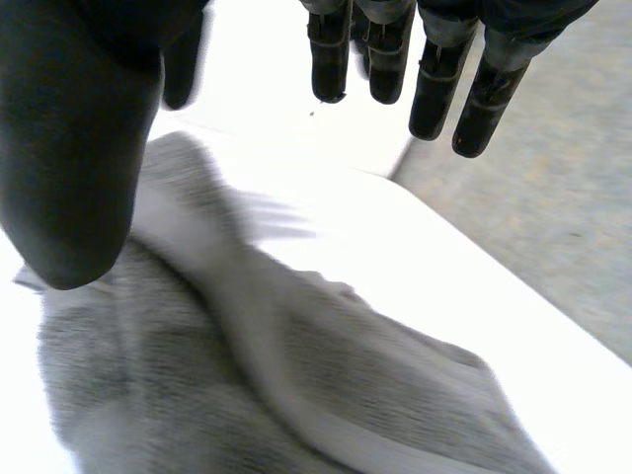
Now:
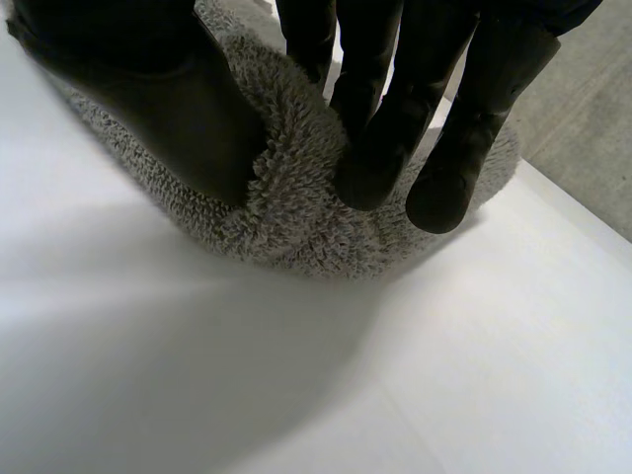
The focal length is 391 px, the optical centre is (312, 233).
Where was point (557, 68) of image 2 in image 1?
out of view
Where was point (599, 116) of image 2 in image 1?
out of view
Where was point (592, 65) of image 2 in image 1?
out of view
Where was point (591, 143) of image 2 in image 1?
out of view
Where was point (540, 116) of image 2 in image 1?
out of view
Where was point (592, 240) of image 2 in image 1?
out of view
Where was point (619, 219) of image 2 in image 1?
out of view
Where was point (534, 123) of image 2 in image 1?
out of view
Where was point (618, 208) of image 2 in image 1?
out of view
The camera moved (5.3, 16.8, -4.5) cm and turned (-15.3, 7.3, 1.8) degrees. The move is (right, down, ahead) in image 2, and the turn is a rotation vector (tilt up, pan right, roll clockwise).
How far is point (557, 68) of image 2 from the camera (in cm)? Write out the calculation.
Match in image 1: out of view, so can't triangulate
Depth by eye ≈ 54.1 cm
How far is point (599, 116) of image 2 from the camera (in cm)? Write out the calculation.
Match in image 1: out of view, so can't triangulate
Depth by eye ≈ 51.3 cm
